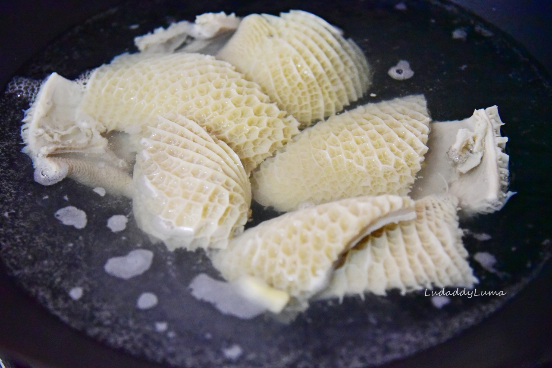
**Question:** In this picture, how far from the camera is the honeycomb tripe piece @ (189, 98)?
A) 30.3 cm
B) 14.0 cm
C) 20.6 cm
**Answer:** A)

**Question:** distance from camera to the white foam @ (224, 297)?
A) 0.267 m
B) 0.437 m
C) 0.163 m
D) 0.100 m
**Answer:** A)

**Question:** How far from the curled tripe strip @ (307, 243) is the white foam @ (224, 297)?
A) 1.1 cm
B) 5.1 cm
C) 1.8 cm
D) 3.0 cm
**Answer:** B)

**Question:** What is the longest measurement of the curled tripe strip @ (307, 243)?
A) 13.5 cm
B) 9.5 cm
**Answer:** B)

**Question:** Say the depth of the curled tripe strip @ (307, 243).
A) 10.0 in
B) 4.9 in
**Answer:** A)

